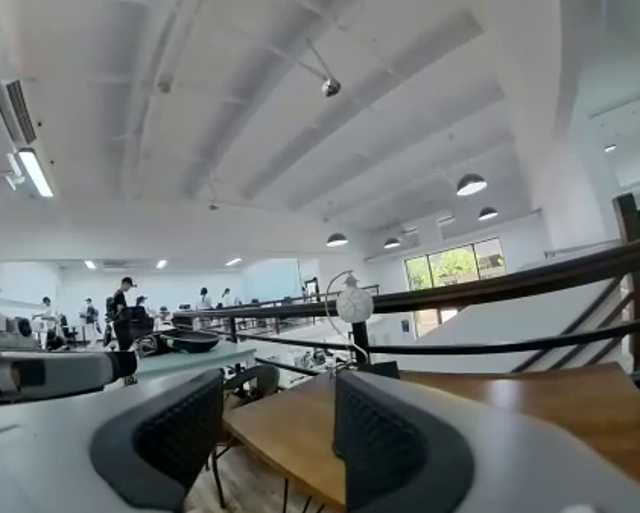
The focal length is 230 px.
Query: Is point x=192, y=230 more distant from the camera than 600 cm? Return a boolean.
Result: false
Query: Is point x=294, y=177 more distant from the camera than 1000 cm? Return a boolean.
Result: false
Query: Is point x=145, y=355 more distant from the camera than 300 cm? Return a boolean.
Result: false
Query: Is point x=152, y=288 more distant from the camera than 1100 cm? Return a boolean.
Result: false
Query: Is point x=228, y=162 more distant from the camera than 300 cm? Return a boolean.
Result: true
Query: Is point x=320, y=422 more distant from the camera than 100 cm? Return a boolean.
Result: false
